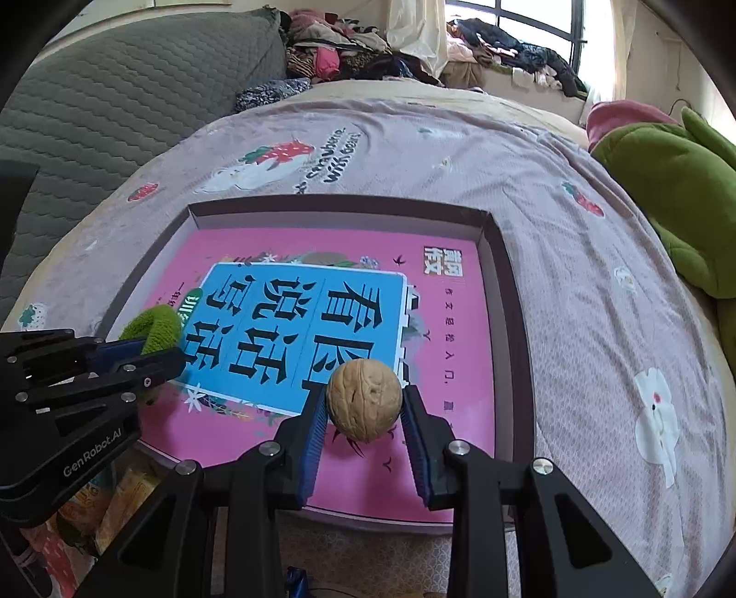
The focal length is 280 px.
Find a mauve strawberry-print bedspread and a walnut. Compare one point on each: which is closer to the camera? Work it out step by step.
Mauve strawberry-print bedspread: pixel (574, 275), depth ≈ 20.3 cm
Walnut: pixel (363, 405), depth ≈ 10.0 cm
Comparison: 10.0 < 20.3
Closer to the camera: walnut
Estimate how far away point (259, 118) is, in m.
0.515
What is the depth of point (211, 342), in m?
0.176
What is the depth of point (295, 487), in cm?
6.2
